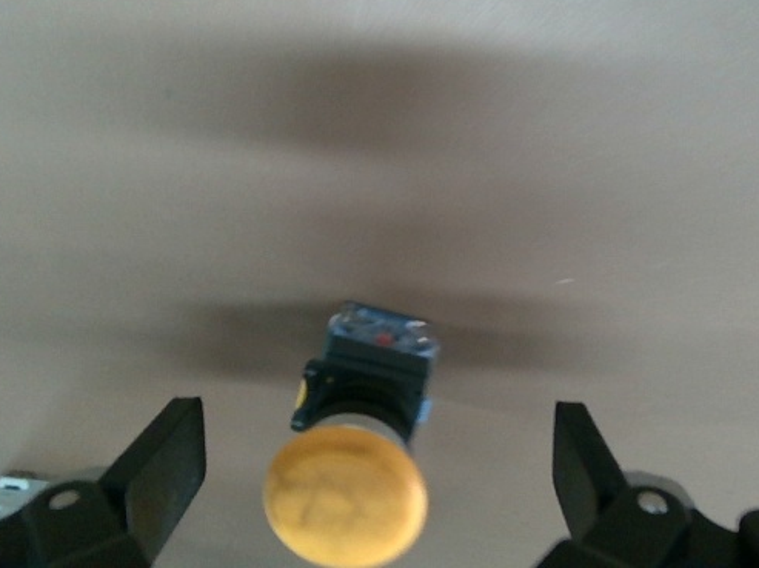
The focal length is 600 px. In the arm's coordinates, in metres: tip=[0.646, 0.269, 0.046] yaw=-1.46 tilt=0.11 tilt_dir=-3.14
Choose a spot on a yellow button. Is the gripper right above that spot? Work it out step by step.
Yellow button: pixel (347, 494)
Going straight down, the gripper lands at: (384, 417)
Offset right in the picture ≈ -0.007 m
Offset up in the picture ≈ -0.002 m
Picture right, in the arm's axes = (cos(yaw), sin(yaw)) = (cos(-1.46), sin(-1.46)) = (0.111, -0.994)
Picture up, in the arm's axes = (-sin(yaw), cos(yaw)) = (0.994, 0.111)
Move = offset right × picture right + offset up × picture up = -0.007 × (0.111, -0.994) + (-0.002) × (0.994, 0.111) = (-0.003, 0.007) m
Target = tip + move = (0.646, 0.269) + (-0.003, 0.007) = (0.643, 0.276) m
Distance to move = √((-0.003)² + 0.007²) = 0.008 m
Lined up (within 0.02 m)? 0.008 < 0.02, so yes
